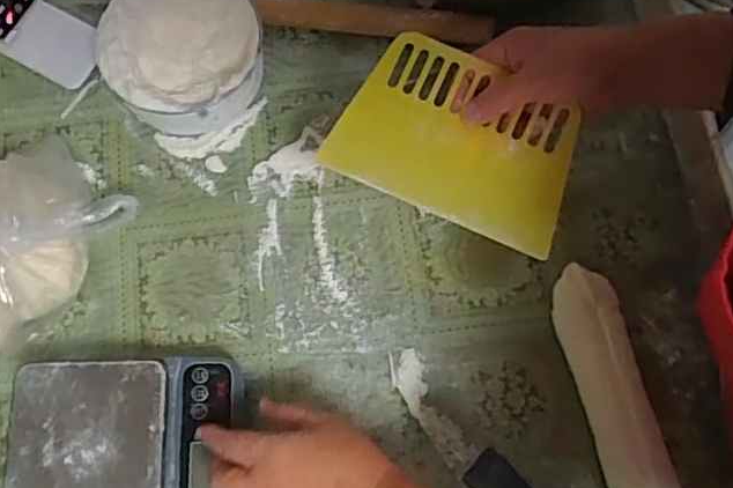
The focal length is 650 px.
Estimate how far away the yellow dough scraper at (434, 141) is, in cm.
45.6
